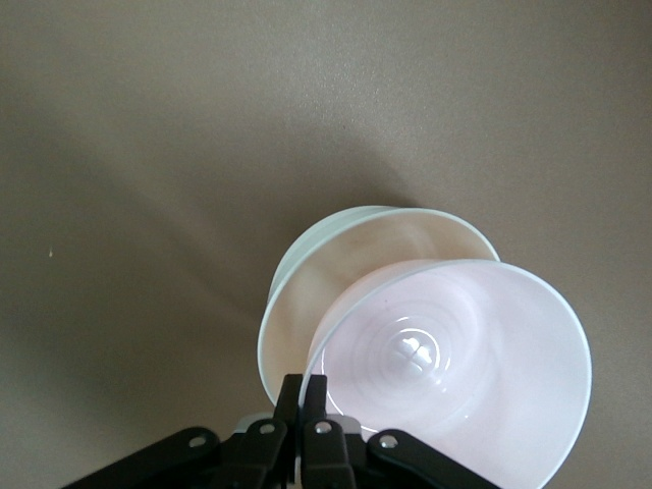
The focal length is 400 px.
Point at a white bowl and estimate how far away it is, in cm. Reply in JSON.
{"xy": [316, 275], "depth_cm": 21.4}
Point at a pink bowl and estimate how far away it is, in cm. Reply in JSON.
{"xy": [468, 346], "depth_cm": 19.1}
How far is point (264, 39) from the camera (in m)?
0.20
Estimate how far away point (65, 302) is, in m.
0.25
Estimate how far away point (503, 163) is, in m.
0.22
